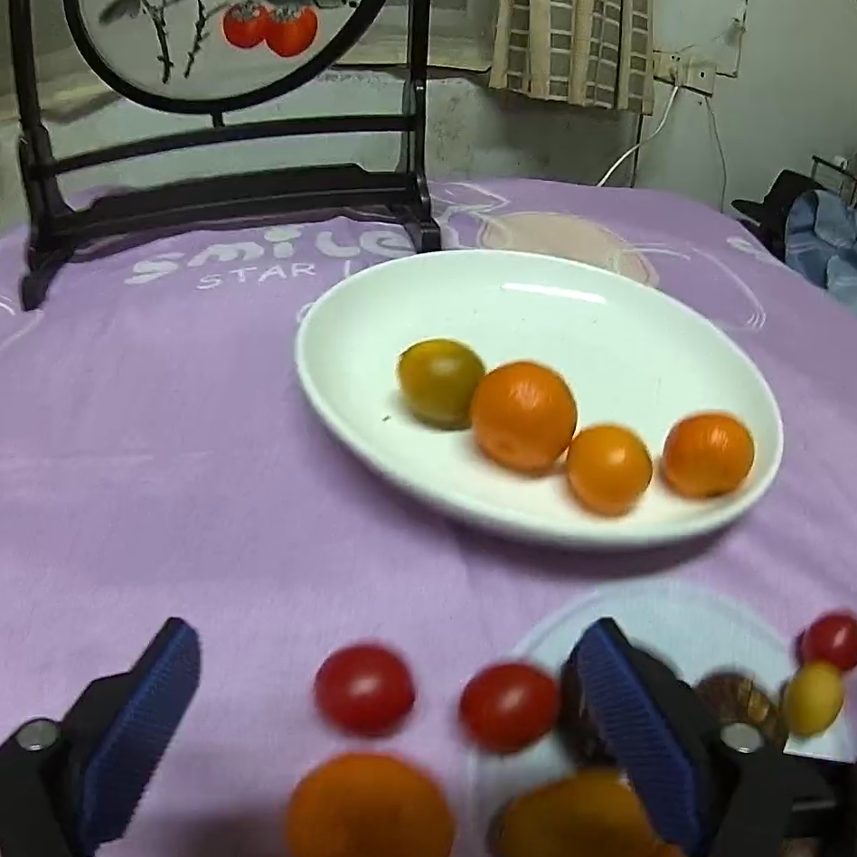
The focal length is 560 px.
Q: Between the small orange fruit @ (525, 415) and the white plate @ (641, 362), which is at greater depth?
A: The white plate
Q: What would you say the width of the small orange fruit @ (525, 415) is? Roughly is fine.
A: 4 cm
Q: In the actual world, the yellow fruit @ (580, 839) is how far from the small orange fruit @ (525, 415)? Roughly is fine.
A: 15 cm
